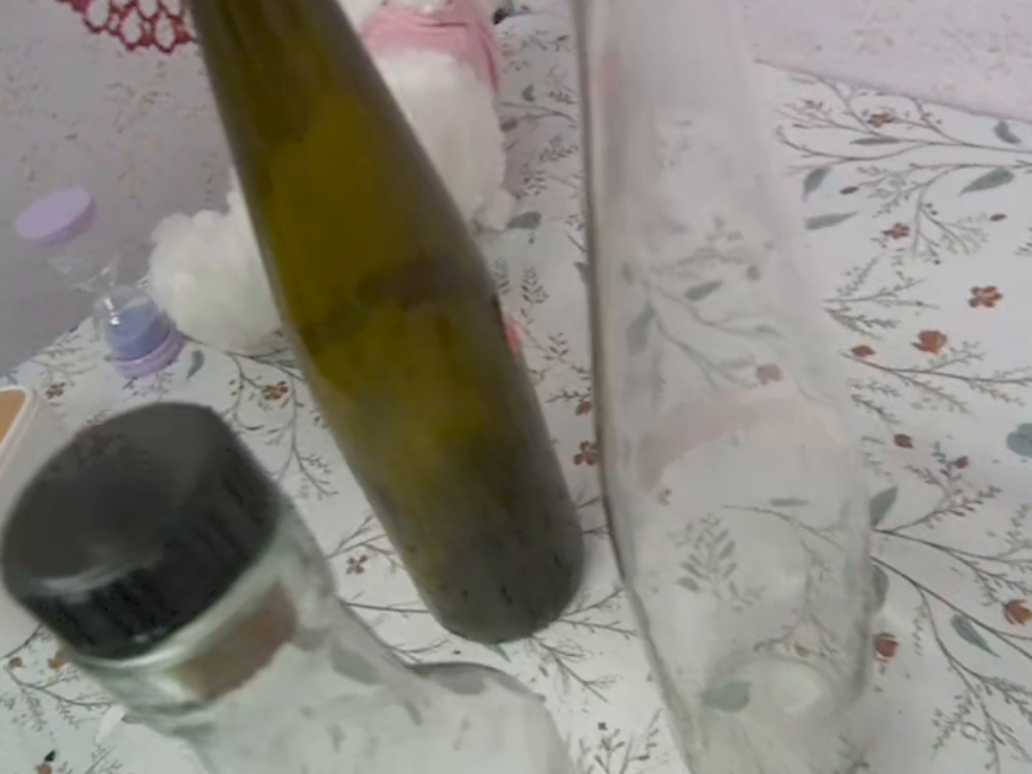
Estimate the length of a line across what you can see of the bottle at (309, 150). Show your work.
True span ≈ 5.0 cm
Endpoints: (240, 178), (400, 115)
Span in the image = sqrt((400 - 240)^2 + (178 - 115)^2) = 172 px
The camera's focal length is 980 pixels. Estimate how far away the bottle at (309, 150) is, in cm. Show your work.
Distance = focal length * true span / span in the image = 980 * 5.0 / 172 = 28.5 cm
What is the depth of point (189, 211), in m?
0.77
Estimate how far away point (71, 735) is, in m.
0.45
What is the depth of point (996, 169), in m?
0.56
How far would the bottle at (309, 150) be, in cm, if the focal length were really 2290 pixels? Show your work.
Distance = focal length * true span / span in the image = 2290 * 5.0 / 172 = 66.6 cm
